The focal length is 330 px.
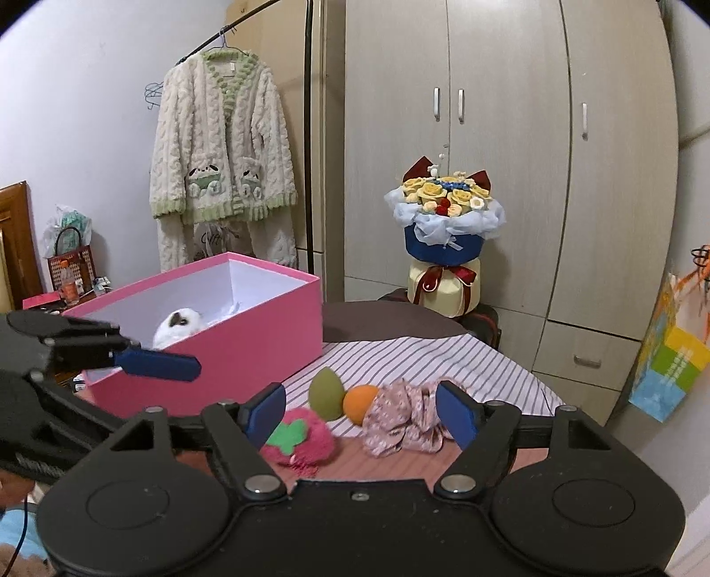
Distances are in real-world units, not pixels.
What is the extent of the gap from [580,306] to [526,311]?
17.5 cm

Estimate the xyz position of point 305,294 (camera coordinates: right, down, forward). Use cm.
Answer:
(-6.2, -2.3, 37.9)

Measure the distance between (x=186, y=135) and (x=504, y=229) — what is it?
1037 millimetres

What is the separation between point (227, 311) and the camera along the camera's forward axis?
0.53m

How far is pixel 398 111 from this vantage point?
0.87 metres

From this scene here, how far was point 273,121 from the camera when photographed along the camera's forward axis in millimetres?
1050

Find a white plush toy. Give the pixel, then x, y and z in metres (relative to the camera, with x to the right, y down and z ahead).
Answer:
(180, 323), at (-0.197, 0.010, 0.330)

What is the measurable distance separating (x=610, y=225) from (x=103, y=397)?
1068mm

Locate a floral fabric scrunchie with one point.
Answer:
(406, 424)

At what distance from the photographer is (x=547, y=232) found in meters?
0.80

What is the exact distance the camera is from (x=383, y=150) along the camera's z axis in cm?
94.0

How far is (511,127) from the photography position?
2.400ft

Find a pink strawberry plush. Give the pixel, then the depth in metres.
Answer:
(298,440), 0.264 metres

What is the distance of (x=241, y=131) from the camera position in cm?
100.5

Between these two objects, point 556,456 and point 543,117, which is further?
point 543,117

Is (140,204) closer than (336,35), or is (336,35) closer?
(336,35)

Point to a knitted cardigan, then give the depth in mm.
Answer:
(222, 177), 992 mm

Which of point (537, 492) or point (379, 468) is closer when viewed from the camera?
point (537, 492)

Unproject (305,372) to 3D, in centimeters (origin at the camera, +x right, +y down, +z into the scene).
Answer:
(-6.6, 7.3, 40.7)

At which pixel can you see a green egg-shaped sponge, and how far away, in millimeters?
[326,395], 324 millimeters

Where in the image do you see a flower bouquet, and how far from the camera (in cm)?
(446,242), 70.0 cm

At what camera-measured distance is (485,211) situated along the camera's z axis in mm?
667

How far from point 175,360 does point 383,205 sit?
93.0 centimetres
